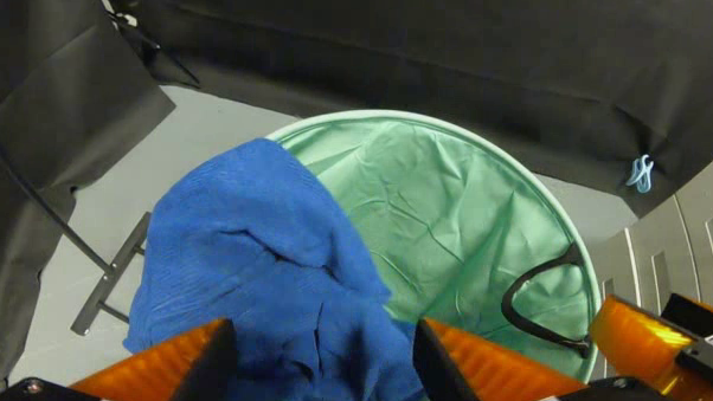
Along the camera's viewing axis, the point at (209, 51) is 82.2 cm out.
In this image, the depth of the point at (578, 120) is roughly 75.9 cm.
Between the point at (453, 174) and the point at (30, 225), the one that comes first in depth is the point at (453, 174).
